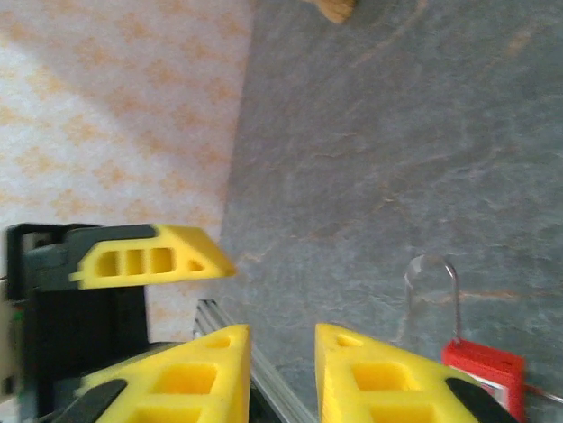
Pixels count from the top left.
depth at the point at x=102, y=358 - 17.6 cm
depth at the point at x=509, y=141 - 23.1 cm
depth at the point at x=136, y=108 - 69.1 cm
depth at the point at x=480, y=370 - 19.5 cm
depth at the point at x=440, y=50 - 28.9 cm
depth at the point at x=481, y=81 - 25.3 cm
